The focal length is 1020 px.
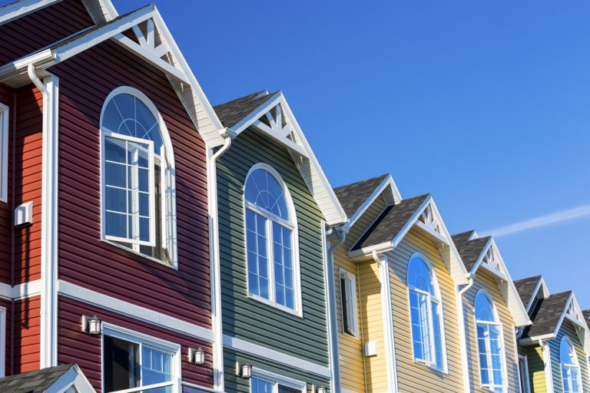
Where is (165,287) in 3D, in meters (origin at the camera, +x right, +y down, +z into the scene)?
(-2.00, 1.41, 15.79)

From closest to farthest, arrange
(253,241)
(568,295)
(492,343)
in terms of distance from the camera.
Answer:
(253,241), (492,343), (568,295)

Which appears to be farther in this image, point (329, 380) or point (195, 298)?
point (329, 380)

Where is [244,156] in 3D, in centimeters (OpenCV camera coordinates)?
(-94, -75, 1912)

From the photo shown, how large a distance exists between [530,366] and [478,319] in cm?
512

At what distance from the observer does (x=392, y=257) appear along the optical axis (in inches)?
918

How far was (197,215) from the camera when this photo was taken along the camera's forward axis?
17.0 metres

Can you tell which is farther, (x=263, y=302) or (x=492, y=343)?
(x=492, y=343)

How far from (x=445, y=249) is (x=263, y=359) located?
888cm

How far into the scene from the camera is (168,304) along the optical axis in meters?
15.8

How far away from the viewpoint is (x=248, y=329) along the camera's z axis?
1784cm

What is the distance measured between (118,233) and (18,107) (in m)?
2.34

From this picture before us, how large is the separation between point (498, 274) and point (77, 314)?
16.9 metres

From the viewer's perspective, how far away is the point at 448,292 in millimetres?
25500

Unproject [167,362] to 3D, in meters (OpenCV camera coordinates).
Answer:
(-1.95, 2.53, 15.57)

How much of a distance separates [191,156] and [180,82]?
4.13ft

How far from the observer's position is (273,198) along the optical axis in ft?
65.2

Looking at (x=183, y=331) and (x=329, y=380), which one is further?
(x=329, y=380)

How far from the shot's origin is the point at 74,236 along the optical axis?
14.2 m

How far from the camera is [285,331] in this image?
1892cm

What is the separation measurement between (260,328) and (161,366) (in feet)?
10.3

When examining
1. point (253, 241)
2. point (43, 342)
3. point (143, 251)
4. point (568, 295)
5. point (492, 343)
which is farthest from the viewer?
point (568, 295)

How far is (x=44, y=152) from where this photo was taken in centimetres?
1416
